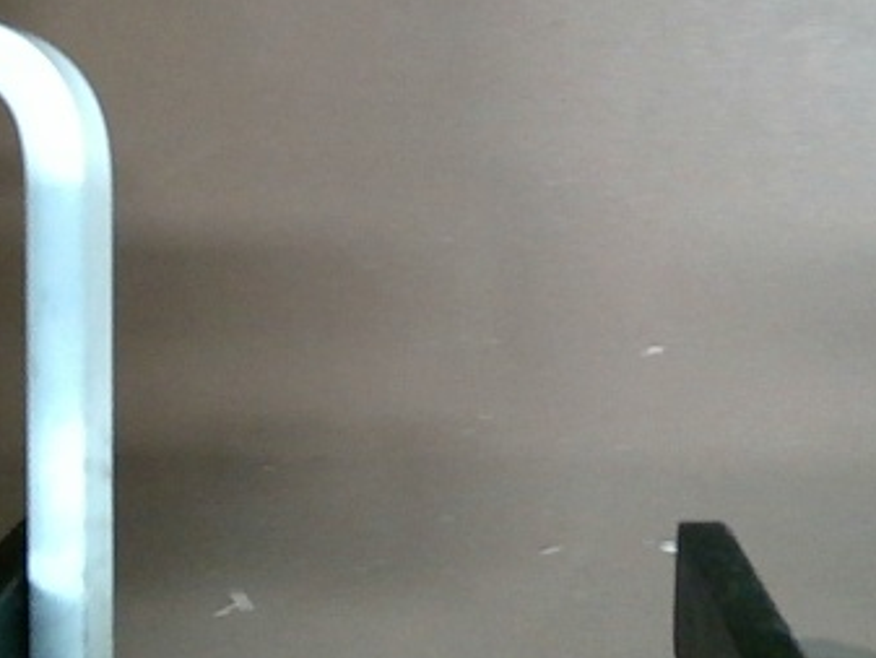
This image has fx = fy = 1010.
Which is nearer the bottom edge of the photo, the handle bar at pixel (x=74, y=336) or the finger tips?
the finger tips
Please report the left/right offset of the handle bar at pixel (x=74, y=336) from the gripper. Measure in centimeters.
left by 3.6
